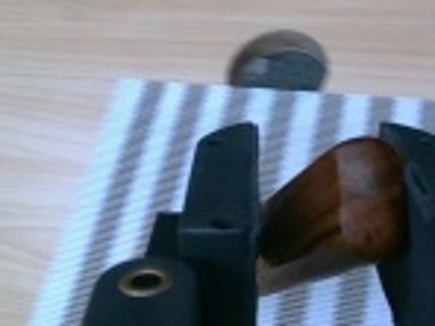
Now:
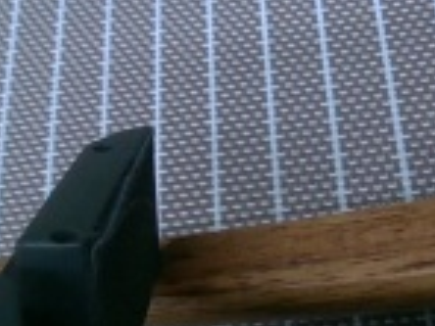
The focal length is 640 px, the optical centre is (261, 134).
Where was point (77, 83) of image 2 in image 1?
out of view
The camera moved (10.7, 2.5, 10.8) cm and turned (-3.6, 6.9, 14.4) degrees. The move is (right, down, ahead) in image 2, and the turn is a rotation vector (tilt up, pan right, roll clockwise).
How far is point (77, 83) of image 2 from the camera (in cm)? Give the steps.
In image 1: out of view, so can't triangulate
Depth by eye ~ 15.2 cm
